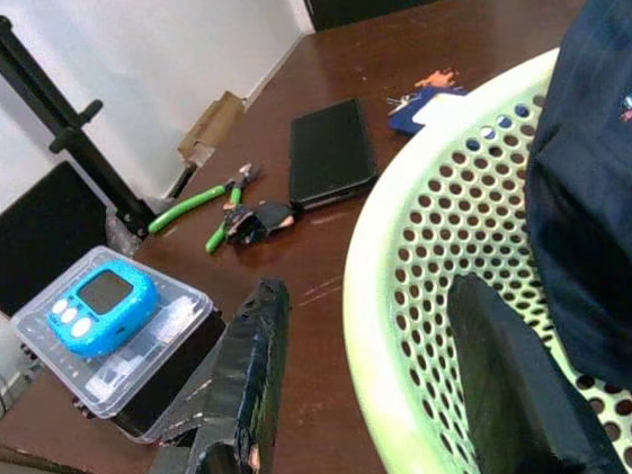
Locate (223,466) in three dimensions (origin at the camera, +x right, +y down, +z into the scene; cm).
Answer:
(-1.3, 3.2, 6.3)

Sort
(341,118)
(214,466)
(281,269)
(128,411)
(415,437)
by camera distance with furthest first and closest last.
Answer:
(341,118) → (281,269) → (128,411) → (415,437) → (214,466)

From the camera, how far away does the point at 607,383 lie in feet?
0.639

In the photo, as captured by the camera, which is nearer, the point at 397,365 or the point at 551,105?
the point at 397,365

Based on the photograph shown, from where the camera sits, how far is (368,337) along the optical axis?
151 millimetres

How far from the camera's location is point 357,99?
48.9 cm

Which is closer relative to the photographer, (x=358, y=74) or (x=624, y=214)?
(x=624, y=214)

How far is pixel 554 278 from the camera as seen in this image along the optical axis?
224mm

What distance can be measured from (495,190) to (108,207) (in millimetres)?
1258

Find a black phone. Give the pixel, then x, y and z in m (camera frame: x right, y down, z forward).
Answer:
(331, 152), at (0.014, -0.077, 0.422)

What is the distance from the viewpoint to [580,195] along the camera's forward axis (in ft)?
0.643

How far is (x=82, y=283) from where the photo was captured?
296mm

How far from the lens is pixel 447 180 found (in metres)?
0.219

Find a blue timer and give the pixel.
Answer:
(101, 300)

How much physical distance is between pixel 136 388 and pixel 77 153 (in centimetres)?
110.4

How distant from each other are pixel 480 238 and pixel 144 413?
0.682 ft

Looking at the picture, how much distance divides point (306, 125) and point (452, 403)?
0.371 metres

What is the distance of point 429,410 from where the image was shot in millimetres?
145

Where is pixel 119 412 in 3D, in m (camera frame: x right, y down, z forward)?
(-0.107, 0.096, 0.246)
